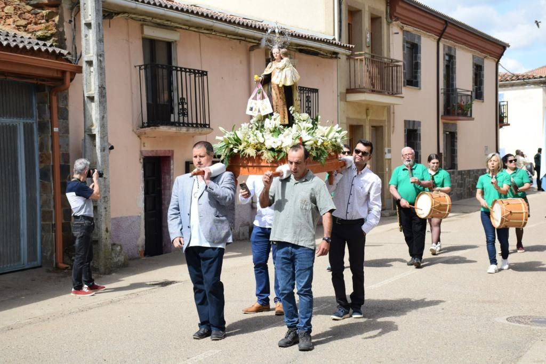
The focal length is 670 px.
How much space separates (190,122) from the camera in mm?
13297

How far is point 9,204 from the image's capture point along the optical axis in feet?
32.6

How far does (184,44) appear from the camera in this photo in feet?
43.8

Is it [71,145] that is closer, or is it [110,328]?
[110,328]

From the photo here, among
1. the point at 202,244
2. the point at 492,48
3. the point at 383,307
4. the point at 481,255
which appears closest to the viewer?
the point at 202,244

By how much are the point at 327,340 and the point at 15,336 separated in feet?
10.4

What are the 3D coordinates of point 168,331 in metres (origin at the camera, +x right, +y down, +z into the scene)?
(-1.02, 1.45, 6.53)

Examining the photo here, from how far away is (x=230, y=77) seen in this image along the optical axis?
1459 centimetres

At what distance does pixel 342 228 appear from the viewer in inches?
267

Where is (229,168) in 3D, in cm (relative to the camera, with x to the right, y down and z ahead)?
(-42, -13, 651)

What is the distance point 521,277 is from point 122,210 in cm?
673

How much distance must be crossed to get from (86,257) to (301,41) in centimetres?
864

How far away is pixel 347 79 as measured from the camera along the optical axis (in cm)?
1900

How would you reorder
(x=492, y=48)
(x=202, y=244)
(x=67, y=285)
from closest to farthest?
(x=202, y=244)
(x=67, y=285)
(x=492, y=48)

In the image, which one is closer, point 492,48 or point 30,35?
point 30,35

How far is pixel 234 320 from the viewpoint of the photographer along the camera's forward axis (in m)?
6.90

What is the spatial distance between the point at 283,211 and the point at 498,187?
4620 mm

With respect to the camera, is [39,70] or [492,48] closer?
[39,70]

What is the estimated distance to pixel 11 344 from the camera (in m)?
6.43

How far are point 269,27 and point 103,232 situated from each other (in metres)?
6.57

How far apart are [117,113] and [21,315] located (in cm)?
490

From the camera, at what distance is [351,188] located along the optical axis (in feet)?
22.6

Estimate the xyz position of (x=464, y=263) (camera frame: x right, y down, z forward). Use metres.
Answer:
(2.94, 1.25, 10.34)
